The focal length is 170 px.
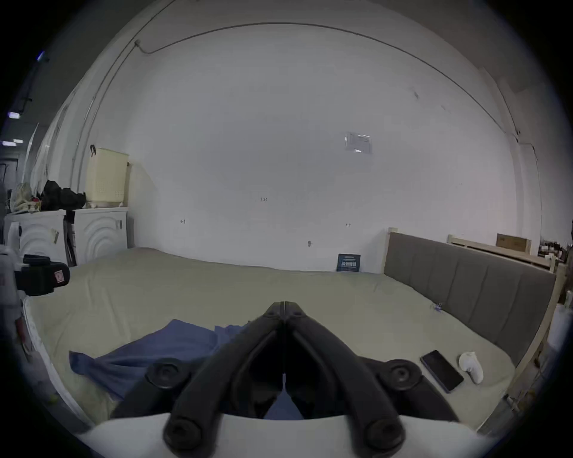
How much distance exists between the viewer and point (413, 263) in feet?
2.515

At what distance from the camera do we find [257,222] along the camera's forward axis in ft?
3.822

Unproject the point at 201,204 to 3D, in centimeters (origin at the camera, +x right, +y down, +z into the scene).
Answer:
(-62.7, -18.1, 115.2)

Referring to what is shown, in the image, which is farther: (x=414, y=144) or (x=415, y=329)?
(x=414, y=144)

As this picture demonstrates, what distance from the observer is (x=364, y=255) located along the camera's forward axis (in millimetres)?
1187

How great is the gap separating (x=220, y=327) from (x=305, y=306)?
0.350m

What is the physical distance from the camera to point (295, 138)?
1.111 metres

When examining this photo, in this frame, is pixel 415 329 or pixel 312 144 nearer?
pixel 415 329

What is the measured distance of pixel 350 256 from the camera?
3.890 ft

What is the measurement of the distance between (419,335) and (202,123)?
1.799 metres

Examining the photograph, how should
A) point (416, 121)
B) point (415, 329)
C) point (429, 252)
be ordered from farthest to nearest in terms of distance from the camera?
1. point (416, 121)
2. point (429, 252)
3. point (415, 329)

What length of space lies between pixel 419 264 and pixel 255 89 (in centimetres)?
168.0

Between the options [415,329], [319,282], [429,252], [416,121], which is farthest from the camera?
[416,121]

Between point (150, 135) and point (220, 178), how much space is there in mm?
932

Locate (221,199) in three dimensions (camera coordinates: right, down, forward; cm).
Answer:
(-46.5, -21.5, 114.9)

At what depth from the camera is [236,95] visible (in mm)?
1060

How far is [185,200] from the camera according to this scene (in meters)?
1.148

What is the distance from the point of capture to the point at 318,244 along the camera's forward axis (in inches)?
46.49

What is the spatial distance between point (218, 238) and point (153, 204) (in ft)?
2.275

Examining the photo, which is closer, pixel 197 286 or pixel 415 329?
pixel 415 329

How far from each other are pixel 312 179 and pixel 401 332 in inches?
40.41

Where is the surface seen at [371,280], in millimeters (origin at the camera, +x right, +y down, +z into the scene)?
(529, 322, 948)

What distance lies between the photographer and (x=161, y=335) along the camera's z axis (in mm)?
339
